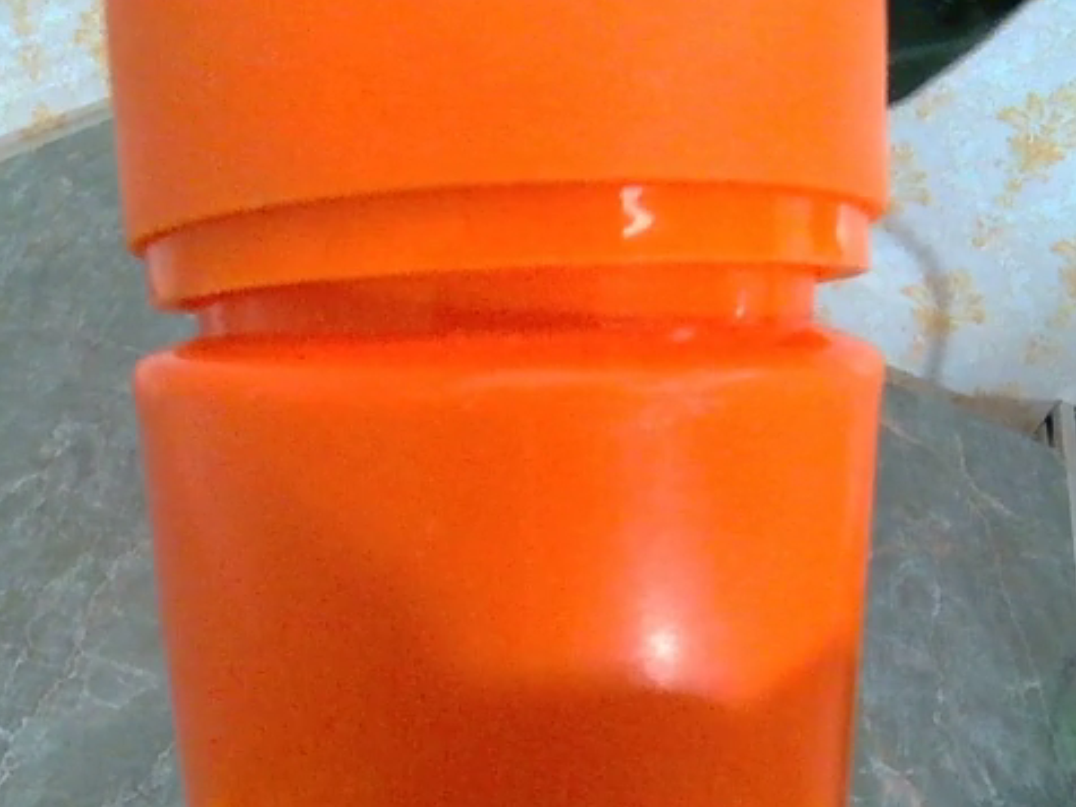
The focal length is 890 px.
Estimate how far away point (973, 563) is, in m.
0.480
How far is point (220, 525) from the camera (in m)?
0.051
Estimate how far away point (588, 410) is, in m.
0.046
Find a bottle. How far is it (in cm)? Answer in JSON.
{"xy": [512, 613], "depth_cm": 4.8}
